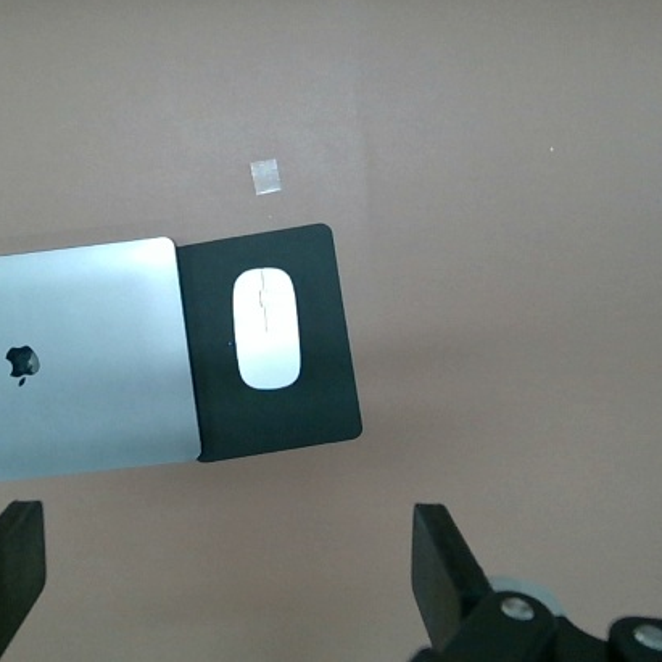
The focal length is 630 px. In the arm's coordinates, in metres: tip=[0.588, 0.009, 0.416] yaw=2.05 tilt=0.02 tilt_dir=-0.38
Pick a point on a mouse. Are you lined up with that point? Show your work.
Mouse: at (266, 322)
Where the gripper would land: (265, 304)
Gap right in the picture: about 0.001 m
Gap up in the picture: about -0.017 m
Picture right, in the arm's axes = (cos(yaw), sin(yaw)) = (cos(2.05), sin(2.05)) = (-0.461, 0.887)
Picture up, in the arm's axes = (-sin(yaw), cos(yaw)) = (-0.887, -0.461)
Move = gap right * picture right + gap up * picture up = 0.001 * (-0.461, 0.887) + (-0.017) * (-0.887, -0.461) = (0.015, 0.009) m
Goal = tip + move = (0.588, 0.009) + (0.015, 0.009) = (0.603, 0.018) m
Length of the move = sqrt(0.015^2 + 0.009^2) = 0.017 m
Lined up (within 0.02 m)? 0.017 < 0.02, so yes
